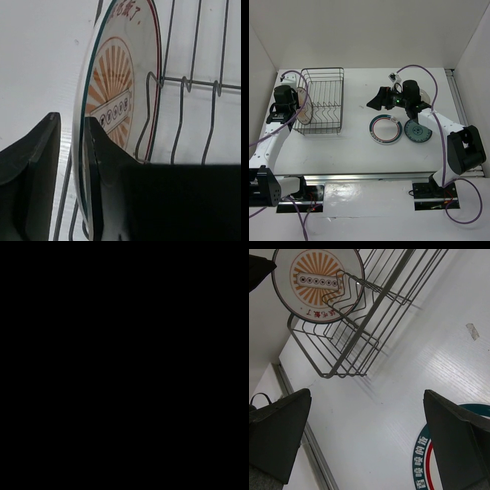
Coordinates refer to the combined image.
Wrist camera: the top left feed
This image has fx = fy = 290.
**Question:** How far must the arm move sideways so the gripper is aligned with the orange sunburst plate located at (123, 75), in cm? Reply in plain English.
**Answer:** Laterally, the orange sunburst plate located at (123, 75) lies away from the gripper tips by 3.9 centimetres to the right.

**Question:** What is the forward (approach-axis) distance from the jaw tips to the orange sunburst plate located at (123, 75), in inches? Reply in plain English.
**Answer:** The along-axis distance from the fingertips to the orange sunburst plate located at (123, 75) works out to 3.0 inches.

